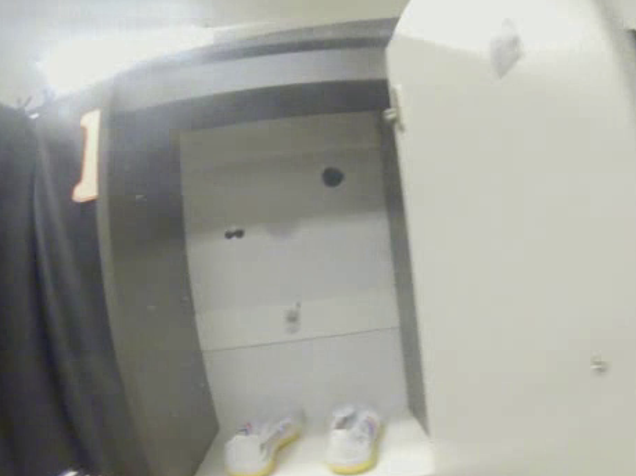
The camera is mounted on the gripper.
Question: I'm wondering how far the shoe cabinet near 148,303 is from point 60,350. Answer in centimetres. Number only.
Answer: 61.1

Question: I'm wondering how far point 360,154 is from point 388,401. Answer in centimetres. Number only.
Answer: 51.7

Question: I'm wondering how far point 180,457 is from point 305,238. Answer in centimetres. Number only.
Answer: 45.5

Question: I'm wondering how far point 326,136 is from point 354,126. Answer in centimetres. Number only.
Answer: 5.5

